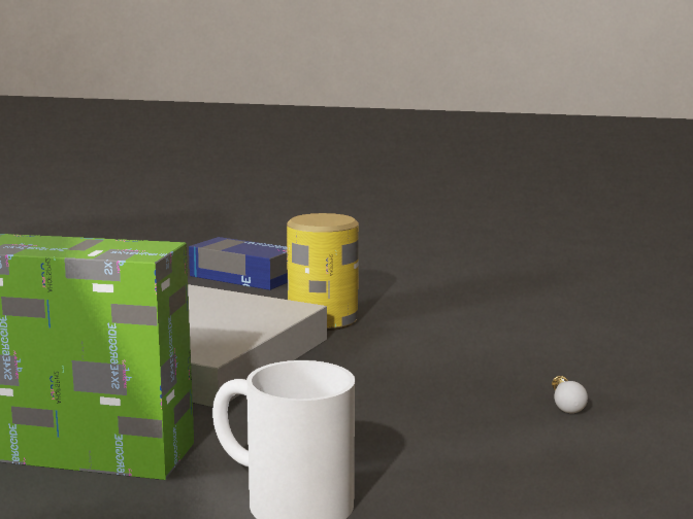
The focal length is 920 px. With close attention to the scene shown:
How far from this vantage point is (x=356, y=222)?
3.119 feet

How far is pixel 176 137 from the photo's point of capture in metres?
2.564

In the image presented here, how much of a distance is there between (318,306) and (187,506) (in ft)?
1.114

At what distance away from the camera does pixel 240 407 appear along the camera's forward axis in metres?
0.760

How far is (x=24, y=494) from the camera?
2.013ft

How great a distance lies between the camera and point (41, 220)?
1473mm

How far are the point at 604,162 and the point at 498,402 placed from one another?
1445mm

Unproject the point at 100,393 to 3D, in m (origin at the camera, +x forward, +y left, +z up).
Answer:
(0.628, 0.169, -0.093)

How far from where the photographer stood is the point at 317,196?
66.61 inches

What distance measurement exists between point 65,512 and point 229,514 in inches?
4.21

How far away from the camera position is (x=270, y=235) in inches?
54.27

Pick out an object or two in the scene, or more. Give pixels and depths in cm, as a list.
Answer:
- mug (295,439): 56.0 cm
- bulb (569,394): 74.4 cm
- box (239,263): 110.7 cm

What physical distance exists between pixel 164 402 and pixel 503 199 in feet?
3.723

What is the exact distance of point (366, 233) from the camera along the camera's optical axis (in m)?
1.395

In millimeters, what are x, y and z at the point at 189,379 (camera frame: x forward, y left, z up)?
(674, 115, -88)

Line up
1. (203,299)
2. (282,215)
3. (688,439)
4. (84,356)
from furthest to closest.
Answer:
(282,215) → (203,299) → (688,439) → (84,356)

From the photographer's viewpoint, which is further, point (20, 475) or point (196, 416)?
point (196, 416)

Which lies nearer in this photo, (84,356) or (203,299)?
(84,356)
